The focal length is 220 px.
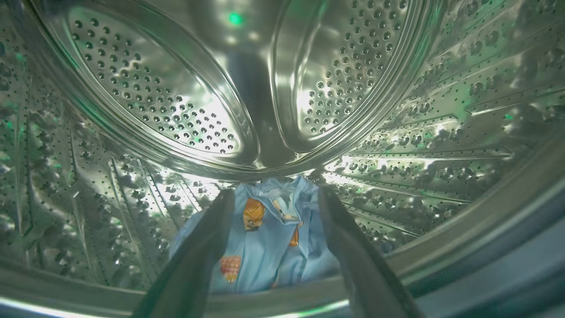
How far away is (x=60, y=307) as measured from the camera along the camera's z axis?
120mm

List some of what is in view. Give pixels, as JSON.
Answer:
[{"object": "clothes", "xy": [269, 247]}, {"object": "grey-blue gasket", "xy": [507, 265]}, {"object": "steel perforated drum", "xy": [154, 97]}]
